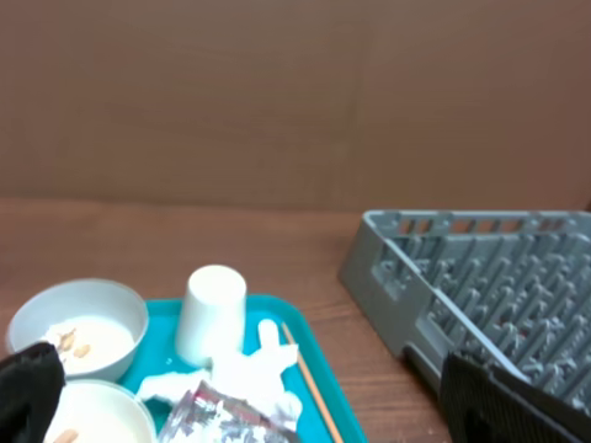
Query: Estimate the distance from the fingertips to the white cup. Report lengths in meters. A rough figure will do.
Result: 0.30
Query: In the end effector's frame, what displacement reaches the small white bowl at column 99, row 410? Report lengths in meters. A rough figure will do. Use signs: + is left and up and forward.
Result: 0.12, -0.21, 0.15
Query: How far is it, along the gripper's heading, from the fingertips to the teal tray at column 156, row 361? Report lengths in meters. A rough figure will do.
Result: 0.23
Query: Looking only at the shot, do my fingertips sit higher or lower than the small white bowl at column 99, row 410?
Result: higher
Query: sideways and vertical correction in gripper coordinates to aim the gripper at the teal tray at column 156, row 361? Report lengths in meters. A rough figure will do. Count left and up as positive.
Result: 0.10, -0.23
